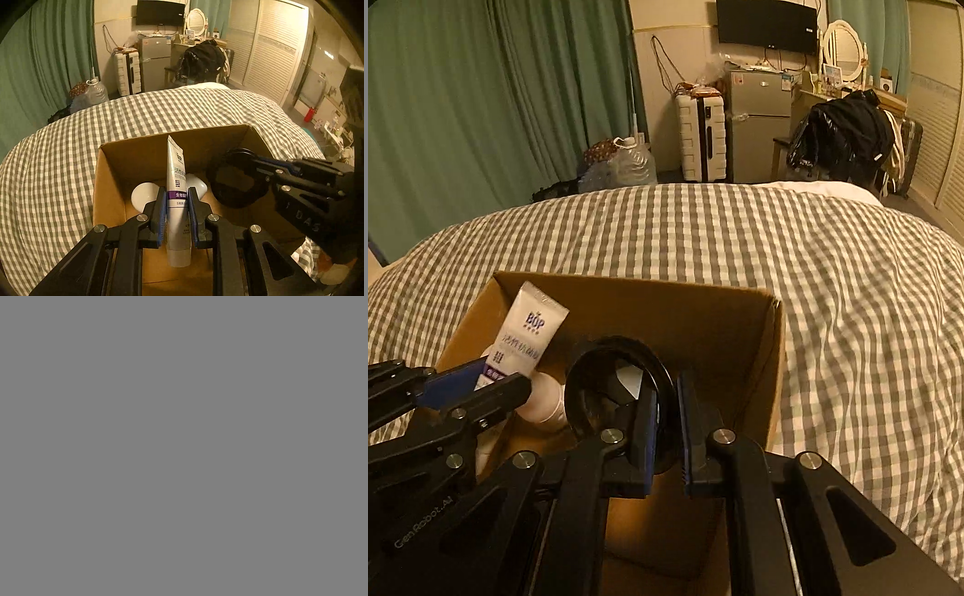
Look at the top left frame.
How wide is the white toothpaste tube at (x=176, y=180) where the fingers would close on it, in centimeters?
1.7
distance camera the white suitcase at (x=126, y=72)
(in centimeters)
137.0
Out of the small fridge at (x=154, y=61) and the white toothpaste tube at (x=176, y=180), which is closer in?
white toothpaste tube
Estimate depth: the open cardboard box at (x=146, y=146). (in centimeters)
17.0
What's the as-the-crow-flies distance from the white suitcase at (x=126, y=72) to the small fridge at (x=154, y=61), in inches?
15.6
